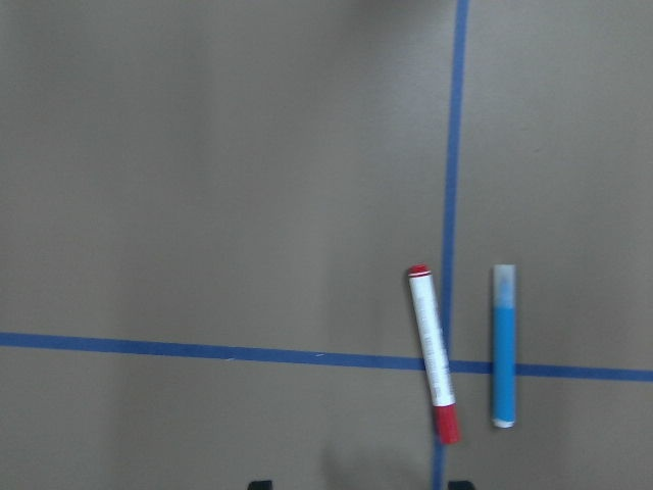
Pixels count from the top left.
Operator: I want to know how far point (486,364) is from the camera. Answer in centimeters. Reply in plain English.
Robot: Point (486,364) has a depth from the camera of 39.3 cm.
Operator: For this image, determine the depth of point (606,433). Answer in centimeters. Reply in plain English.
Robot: From the lens, point (606,433) is about 40.7 cm away.
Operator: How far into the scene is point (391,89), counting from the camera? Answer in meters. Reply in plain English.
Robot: The estimated depth of point (391,89) from the camera is 0.383 m.
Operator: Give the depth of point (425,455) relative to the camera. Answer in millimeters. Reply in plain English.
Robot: The range from the camera to point (425,455) is 386 mm.
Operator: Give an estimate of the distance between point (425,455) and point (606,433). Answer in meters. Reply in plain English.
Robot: Going straight from point (425,455) to point (606,433) covers 0.162 m.
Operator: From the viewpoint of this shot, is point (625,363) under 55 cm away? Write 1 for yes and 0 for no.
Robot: 1
